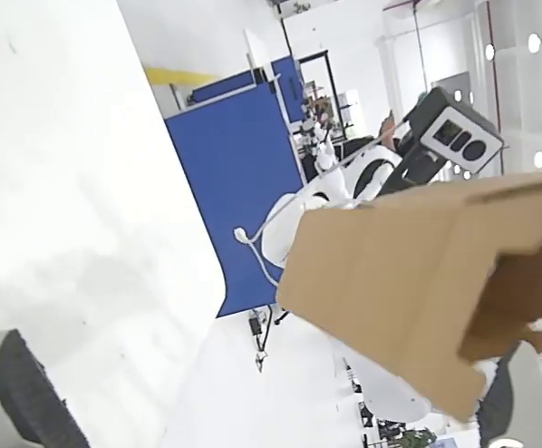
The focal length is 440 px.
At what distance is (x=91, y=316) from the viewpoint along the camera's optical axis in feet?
1.25

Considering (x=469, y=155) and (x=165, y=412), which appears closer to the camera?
(x=469, y=155)

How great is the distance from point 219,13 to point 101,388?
5.17 meters

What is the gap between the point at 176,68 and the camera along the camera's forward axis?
3304mm

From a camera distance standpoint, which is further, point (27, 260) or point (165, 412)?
point (165, 412)

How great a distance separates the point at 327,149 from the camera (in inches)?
99.63

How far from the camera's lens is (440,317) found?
16.9 centimetres

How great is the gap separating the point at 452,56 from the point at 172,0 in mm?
4871

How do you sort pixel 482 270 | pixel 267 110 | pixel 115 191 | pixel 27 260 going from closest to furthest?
pixel 482 270, pixel 27 260, pixel 115 191, pixel 267 110

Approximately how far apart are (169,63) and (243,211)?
2.17 m

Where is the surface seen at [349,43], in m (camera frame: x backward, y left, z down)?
(-7.165, -1.180, -2.646)

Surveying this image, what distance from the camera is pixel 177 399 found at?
0.47 meters

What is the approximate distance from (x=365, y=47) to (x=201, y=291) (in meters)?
7.19

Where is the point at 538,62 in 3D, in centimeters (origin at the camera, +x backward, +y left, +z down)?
(-595.4, -347.9, -210.9)

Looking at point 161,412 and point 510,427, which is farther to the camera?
point 161,412

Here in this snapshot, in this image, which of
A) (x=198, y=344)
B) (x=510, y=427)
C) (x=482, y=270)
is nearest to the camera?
(x=510, y=427)

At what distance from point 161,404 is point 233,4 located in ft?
19.74

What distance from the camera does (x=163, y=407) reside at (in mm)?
439

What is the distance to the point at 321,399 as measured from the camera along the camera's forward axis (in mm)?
4755

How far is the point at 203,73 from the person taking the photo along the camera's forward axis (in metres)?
3.89

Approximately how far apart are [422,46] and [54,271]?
759.5cm

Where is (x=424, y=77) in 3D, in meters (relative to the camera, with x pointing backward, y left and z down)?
(-7.058, -2.322, -2.179)

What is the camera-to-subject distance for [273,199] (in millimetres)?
1306
